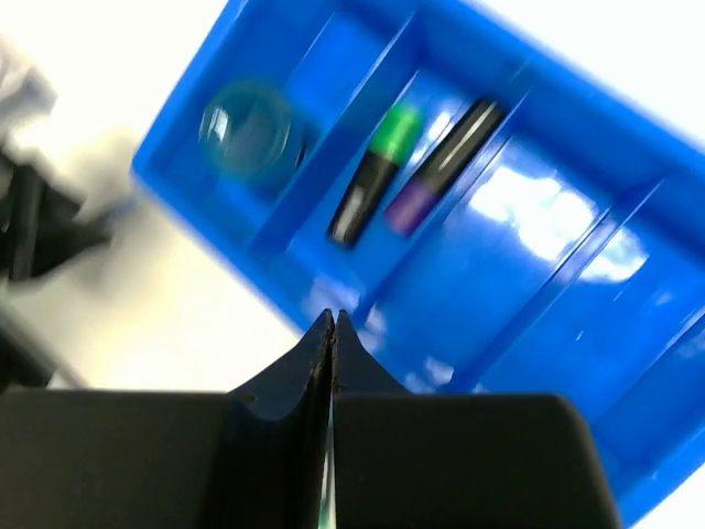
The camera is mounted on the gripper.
Distance of the surface at 456,376 from the lens, in cm? No need to be exact.
Answer:
about 30 centimeters
Report the depth value at the surface at 339,364. [cm] No need to be exact.
Answer:
about 10 centimeters
the depth at the surface at 122,291, in cm? No need to be exact.
Answer:
about 39 centimeters
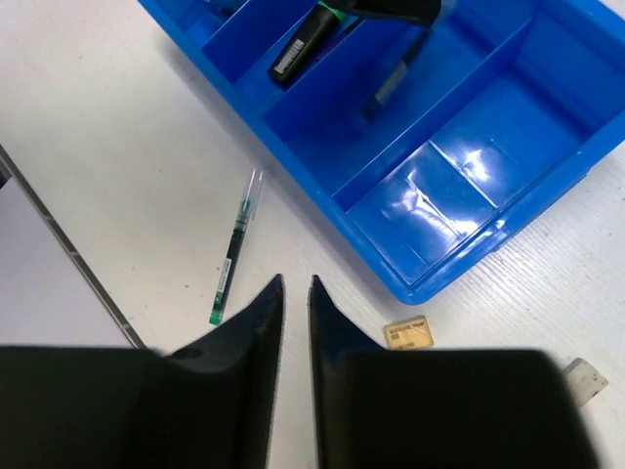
Distance of the surface at 401,155 from the lens, in cm? No need to be exact.
Answer:
about 30 centimeters
Report the depth value at the surface at 412,33. [cm] No need to be exact.
Answer:
about 32 centimeters
the depth at the surface at 529,234, in cm? No need to be exact.
Answer:
about 29 centimeters
